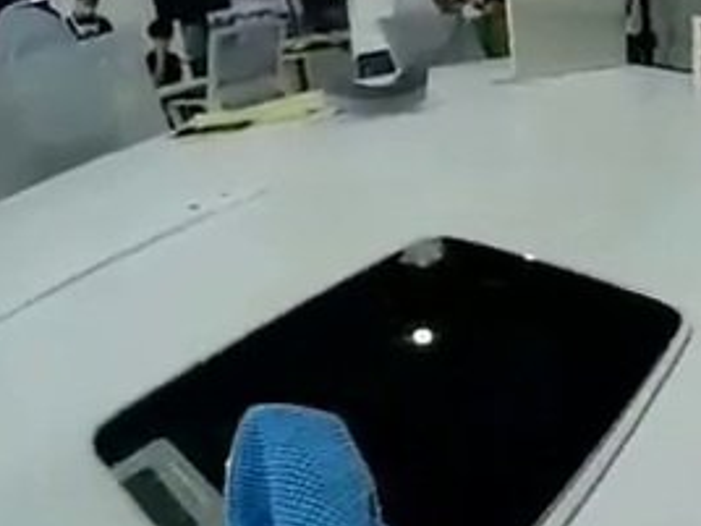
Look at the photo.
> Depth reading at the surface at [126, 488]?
17.1 cm
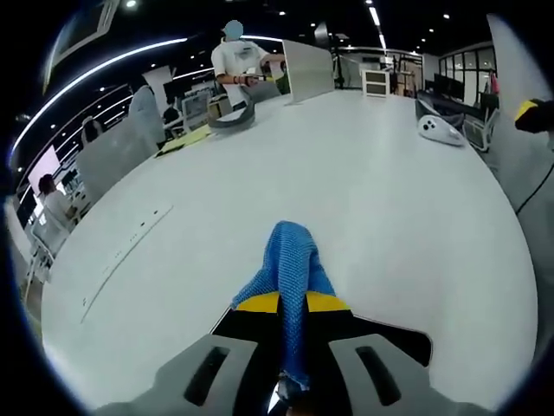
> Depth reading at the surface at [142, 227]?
23.9 cm
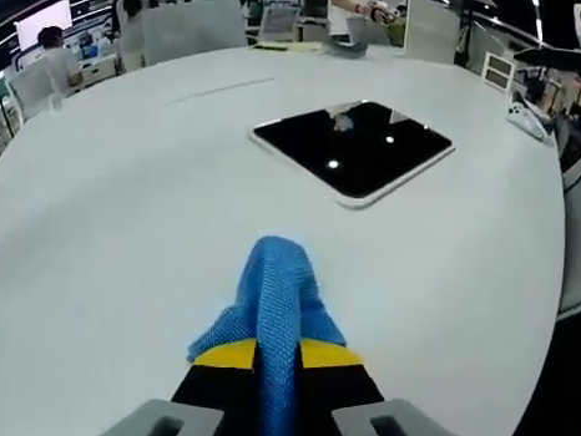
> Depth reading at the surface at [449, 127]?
36.1 cm
